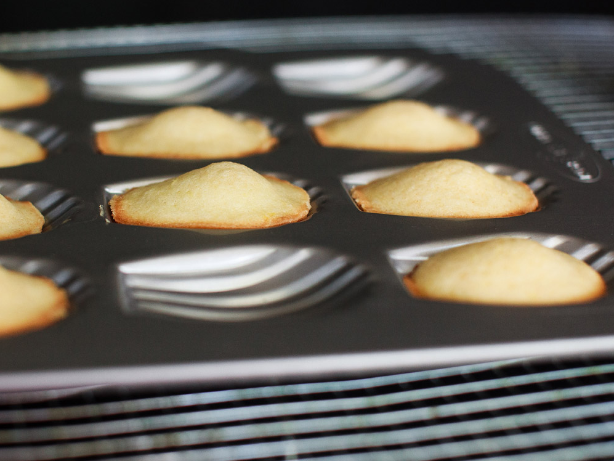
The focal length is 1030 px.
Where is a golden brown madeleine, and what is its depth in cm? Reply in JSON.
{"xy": [505, 275], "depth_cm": 31.3}
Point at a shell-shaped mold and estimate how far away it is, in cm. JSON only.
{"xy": [238, 283], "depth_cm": 33.2}
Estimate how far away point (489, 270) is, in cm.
31.5
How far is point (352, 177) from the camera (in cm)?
38.3
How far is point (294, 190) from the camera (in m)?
0.37
